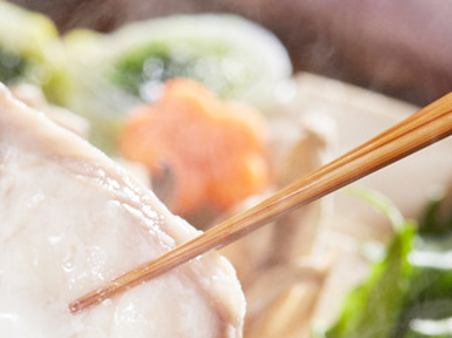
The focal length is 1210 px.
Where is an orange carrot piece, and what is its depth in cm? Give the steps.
Pixel: (199, 146)
Endpoints: (131, 113), (268, 183)
Size in the image = sqrt((268 - 131)**2 + (183 - 113)**2) = 154 px
True size ~ 3.6 cm
Distance = focal length * true size / size in the image = 1210 * 3.6 / 154 = 28.3 cm
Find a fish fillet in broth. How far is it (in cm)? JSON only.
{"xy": [52, 248], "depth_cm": 17.0}
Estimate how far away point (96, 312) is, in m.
0.169
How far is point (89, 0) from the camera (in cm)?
31.3
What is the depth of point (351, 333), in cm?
23.4
